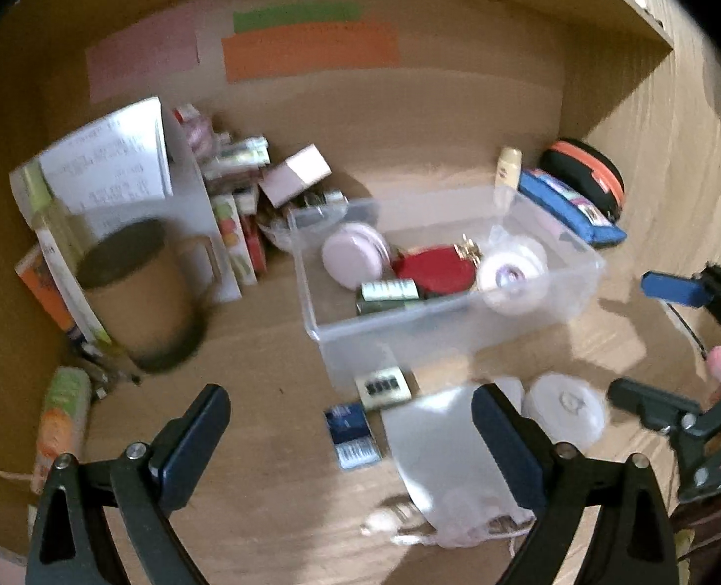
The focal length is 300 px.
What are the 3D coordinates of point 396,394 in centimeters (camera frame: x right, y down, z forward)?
(2.5, 7.0, 20.0)

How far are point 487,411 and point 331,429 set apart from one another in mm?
126

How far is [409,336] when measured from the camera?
195mm

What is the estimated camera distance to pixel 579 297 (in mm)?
235

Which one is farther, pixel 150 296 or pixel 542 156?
pixel 542 156

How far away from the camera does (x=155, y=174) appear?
157mm

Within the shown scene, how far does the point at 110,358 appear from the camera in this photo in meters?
0.231

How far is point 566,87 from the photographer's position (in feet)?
1.122

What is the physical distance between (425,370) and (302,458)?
116mm

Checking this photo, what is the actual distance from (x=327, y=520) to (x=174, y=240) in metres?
0.254

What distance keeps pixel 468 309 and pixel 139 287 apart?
23.1cm

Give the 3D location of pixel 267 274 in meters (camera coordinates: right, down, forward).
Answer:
(-0.105, -0.021, 0.333)

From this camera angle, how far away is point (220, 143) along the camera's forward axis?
0.255 meters

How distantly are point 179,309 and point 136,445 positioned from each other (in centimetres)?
18.5

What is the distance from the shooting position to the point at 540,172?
39.8 cm

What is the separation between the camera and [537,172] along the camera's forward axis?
1.288 ft

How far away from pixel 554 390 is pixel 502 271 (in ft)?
0.374

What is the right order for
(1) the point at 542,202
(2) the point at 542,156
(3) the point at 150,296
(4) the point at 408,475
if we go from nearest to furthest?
(4) the point at 408,475 < (3) the point at 150,296 < (1) the point at 542,202 < (2) the point at 542,156

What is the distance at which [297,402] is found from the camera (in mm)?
213

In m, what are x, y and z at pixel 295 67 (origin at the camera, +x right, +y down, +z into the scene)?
(-0.072, -0.260, 0.274)

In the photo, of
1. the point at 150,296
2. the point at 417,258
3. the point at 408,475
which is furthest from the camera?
the point at 417,258

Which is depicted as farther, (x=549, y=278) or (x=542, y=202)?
(x=542, y=202)

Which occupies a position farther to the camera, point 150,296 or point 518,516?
point 150,296
